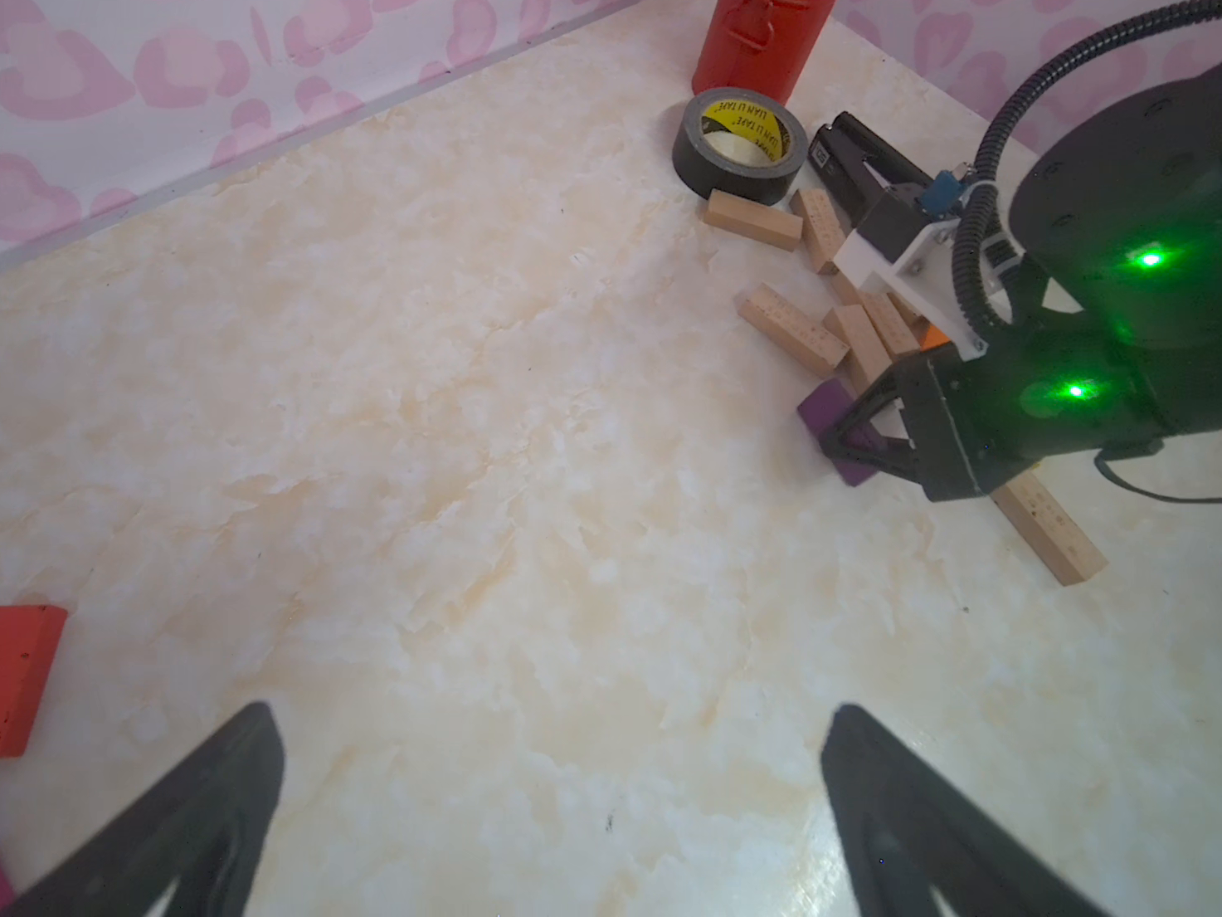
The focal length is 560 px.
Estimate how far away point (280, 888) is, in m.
0.239
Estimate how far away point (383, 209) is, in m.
0.418
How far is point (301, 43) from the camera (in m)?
0.429
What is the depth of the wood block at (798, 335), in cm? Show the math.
Actual span ≈ 7.3 cm
Opposite edges: (750, 297), (837, 365)
Span in pixels = √((837 − 750)² + (365 − 297)²) = 110 px
Distance = focal length × actual span / span in pixels = 560 × 7.3 / 110 = 37.2 cm
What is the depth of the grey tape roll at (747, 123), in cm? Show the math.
Actual span ≈ 9.9 cm
Opposite edges: (679, 130), (801, 166)
Span in pixels = √((801 − 679)² + (166 − 130)²) = 127 px
Distance = focal length × actual span / span in pixels = 560 × 9.9 / 127 = 43.7 cm
